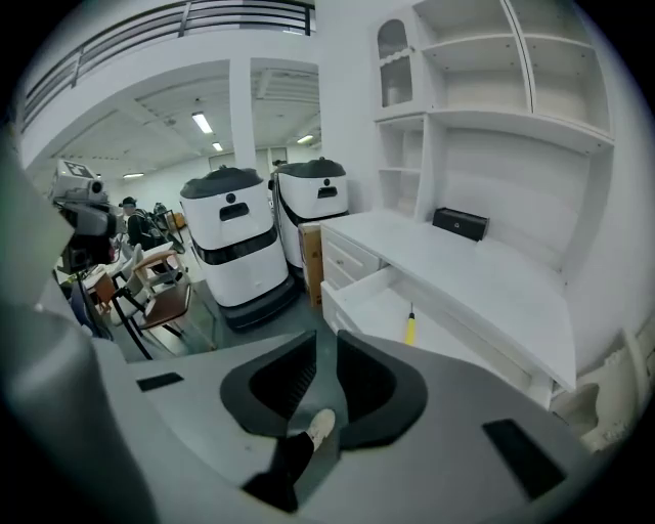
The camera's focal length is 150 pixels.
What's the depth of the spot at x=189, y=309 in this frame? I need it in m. 0.731 meters
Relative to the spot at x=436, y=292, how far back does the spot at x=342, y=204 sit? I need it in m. 0.859 meters
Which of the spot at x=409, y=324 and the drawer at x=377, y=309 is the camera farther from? the drawer
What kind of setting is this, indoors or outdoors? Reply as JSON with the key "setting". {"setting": "indoors"}
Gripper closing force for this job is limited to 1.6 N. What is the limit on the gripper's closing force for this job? The gripper's closing force is limited to 1.6 N.
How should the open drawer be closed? Push its front in gently and evenly, making sure nothing is in the way.
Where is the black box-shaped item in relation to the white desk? The black box-shaped item is on top of the white desk.
